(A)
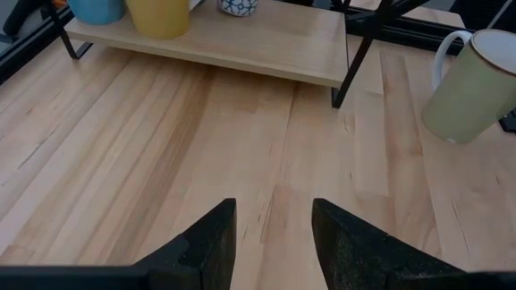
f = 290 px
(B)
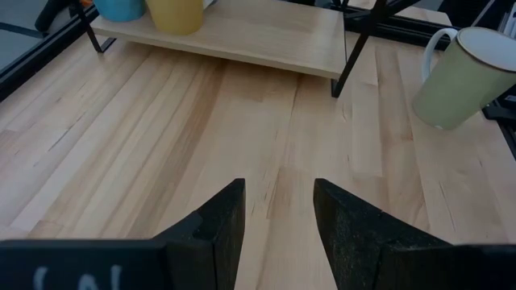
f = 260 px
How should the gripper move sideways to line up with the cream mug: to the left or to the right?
right
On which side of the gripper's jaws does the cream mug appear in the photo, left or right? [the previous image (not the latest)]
right
